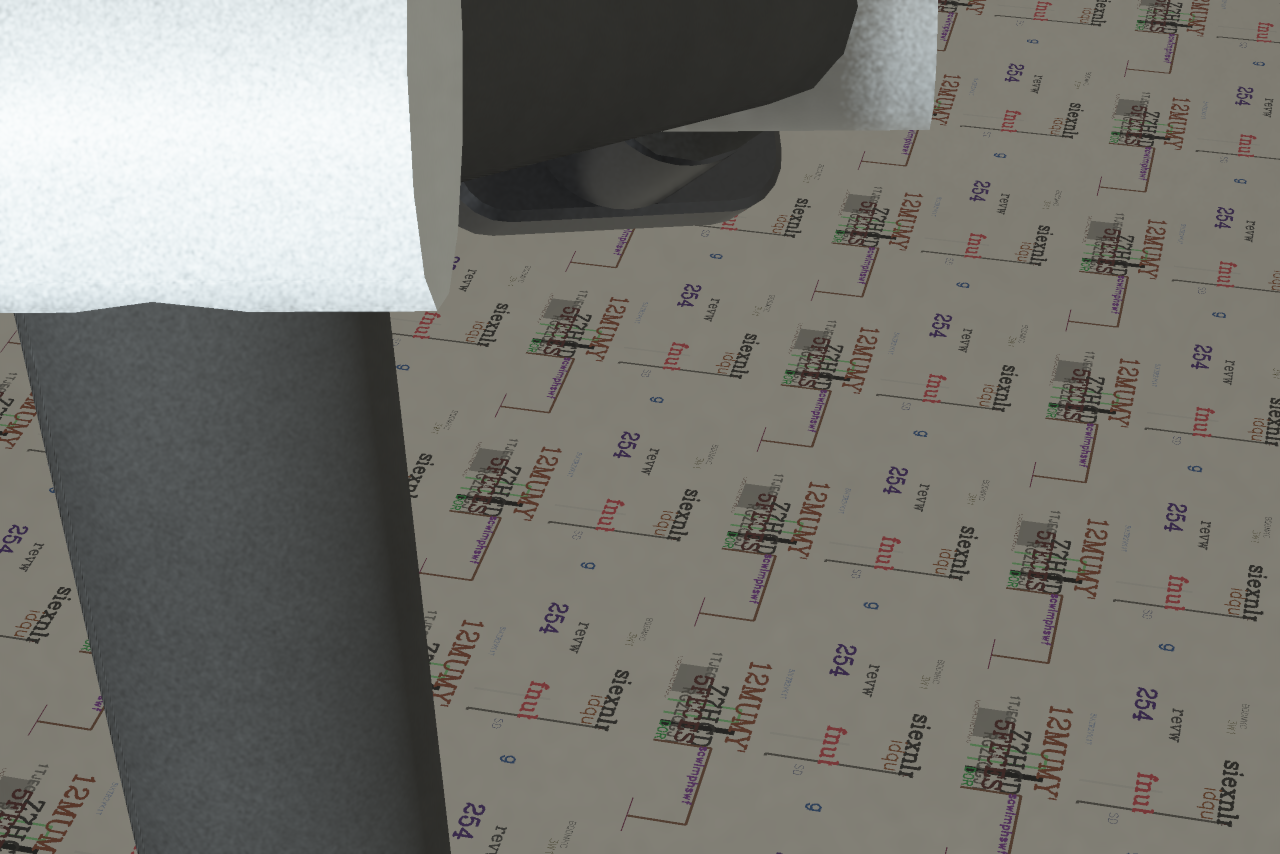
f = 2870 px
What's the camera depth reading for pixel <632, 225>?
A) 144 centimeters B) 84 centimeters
B
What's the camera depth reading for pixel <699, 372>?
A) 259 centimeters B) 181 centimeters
A
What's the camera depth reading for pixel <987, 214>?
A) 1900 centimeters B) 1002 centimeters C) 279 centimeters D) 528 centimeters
C
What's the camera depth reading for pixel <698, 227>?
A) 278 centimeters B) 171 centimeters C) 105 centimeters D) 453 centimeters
A
